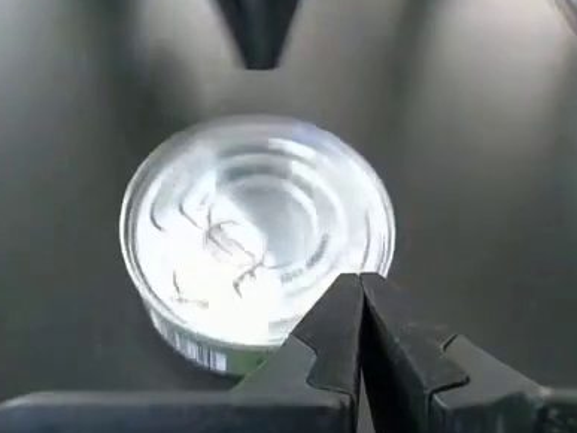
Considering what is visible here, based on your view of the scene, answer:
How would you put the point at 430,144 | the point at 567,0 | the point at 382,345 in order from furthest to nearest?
the point at 567,0 → the point at 430,144 → the point at 382,345

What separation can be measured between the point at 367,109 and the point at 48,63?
5.88 inches

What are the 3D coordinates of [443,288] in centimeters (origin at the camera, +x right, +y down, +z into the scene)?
(5.9, 2.7, 18.0)

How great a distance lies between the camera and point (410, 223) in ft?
0.642

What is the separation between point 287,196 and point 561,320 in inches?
4.55

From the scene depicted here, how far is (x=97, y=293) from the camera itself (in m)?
0.168

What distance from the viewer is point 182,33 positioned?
248 mm

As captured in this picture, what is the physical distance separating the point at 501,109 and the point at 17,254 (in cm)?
22.4

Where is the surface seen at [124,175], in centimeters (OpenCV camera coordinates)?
(-6.5, -1.6, 19.6)

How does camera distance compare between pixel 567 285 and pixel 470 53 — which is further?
pixel 470 53

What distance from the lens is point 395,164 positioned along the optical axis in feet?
0.697

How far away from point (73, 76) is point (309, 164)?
0.130 metres

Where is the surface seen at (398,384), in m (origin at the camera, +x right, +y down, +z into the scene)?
(0.017, 0.025, 0.072)

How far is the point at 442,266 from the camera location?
18.6 cm

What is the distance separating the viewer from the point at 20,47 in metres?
0.232

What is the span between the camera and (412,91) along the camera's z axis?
240 mm

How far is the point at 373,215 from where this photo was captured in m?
0.154

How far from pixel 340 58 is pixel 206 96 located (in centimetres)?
7.4

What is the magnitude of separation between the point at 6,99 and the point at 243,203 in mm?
128

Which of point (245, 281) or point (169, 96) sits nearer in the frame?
point (245, 281)

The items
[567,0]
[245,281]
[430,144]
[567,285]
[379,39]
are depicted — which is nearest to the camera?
[245,281]

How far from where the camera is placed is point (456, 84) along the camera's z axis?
0.247 m

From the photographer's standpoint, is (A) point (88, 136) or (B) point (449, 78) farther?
(B) point (449, 78)
